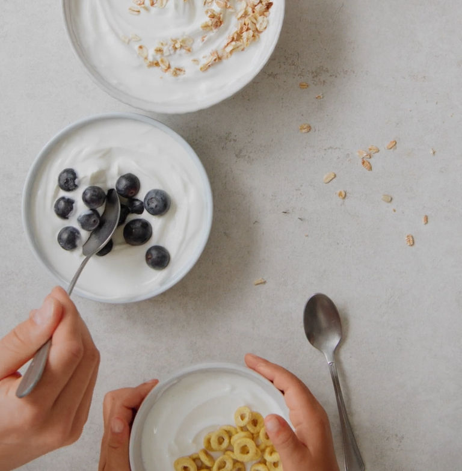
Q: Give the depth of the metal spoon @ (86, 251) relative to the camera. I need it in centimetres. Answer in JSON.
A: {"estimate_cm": 50.9}
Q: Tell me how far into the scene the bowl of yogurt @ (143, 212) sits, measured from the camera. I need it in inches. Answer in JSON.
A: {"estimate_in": 20.5}
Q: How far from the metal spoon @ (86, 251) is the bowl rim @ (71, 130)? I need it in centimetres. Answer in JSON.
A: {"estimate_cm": 7.7}
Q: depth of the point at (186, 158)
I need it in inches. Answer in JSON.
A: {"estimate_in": 20.5}
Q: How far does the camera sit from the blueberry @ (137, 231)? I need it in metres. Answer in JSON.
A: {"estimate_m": 0.511}
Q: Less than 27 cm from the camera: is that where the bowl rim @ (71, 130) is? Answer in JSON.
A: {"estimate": false}
